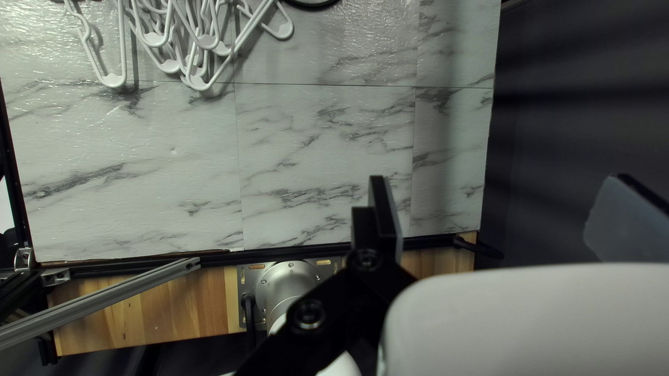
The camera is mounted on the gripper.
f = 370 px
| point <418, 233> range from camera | 0.720 metres |
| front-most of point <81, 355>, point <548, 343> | point <548, 343> |
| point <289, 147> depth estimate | 0.626 metres |
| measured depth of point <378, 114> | 0.652 metres |
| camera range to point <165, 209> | 0.599 metres |
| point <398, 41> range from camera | 0.633 metres |
